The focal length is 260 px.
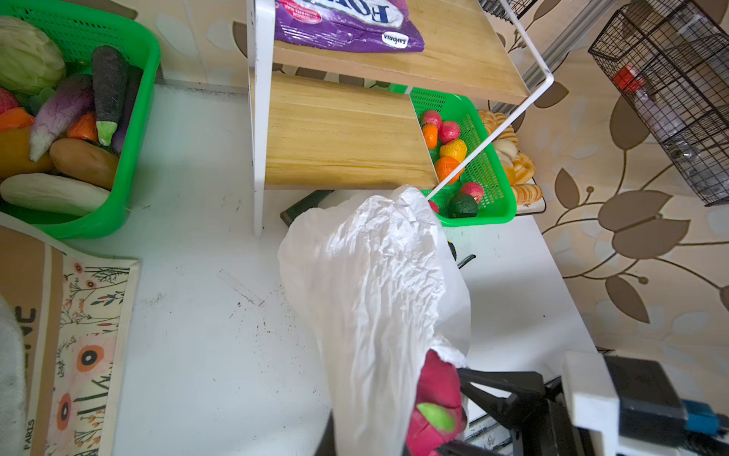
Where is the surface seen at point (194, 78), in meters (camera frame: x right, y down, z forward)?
(-0.364, -0.302, 0.546)

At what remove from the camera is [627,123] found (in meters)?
0.603

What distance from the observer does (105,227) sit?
0.356m

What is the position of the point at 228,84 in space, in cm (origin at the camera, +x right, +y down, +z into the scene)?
(-30.6, -30.1, 57.0)

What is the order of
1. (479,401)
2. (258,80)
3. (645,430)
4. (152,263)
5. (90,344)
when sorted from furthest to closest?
(152,263)
(90,344)
(479,401)
(258,80)
(645,430)

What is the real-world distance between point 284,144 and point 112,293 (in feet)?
0.998

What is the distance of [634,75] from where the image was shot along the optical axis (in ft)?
1.624

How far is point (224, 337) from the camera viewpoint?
1.260 feet

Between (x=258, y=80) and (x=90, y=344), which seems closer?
(x=258, y=80)

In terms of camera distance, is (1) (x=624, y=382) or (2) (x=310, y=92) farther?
(2) (x=310, y=92)

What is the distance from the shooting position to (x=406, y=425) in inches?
2.74

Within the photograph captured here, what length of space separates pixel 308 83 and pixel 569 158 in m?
0.738

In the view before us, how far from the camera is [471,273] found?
591mm

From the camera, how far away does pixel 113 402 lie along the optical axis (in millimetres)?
315

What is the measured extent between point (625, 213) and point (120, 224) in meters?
1.031

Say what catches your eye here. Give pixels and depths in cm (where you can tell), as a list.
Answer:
- purple packet [347, 23]: 19.3 cm
- shelf [343, 130]: 40.8 cm
- green basket [485, 217]

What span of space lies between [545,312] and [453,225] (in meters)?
0.351

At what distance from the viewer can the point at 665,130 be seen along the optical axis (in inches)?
17.50
